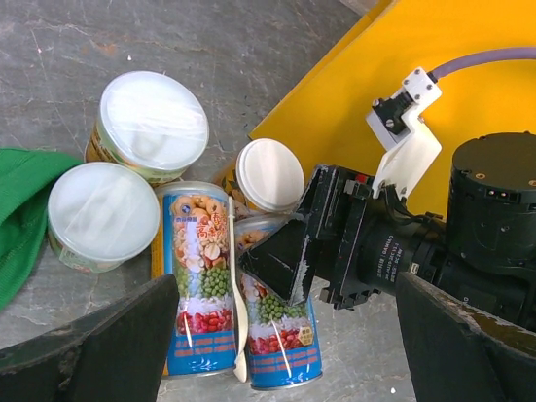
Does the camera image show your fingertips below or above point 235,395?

above

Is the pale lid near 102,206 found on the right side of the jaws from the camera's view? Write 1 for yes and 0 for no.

0

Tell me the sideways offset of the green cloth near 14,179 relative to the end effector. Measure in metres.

0.17 m left

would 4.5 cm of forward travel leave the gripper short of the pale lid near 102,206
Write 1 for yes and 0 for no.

1

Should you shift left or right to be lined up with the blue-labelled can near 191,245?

left

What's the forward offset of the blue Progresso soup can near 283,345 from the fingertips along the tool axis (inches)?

about 2 in

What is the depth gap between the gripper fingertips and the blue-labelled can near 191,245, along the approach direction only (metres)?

about 0.09 m

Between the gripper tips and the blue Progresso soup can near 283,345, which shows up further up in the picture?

the gripper tips

